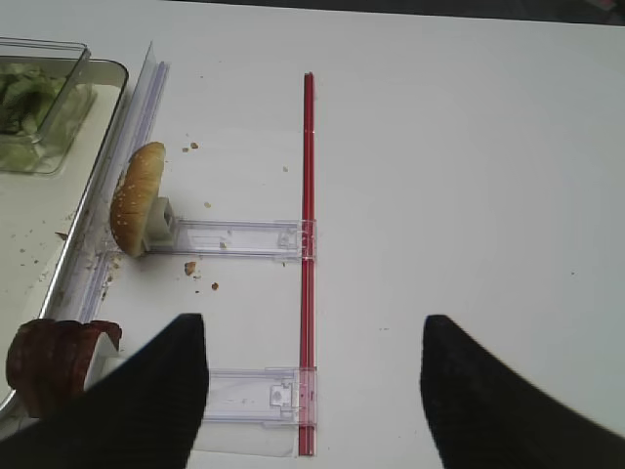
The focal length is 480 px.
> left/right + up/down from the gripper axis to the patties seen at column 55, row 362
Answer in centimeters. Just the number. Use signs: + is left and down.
[+14.8, +10.2]
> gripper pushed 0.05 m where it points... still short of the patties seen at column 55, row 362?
yes
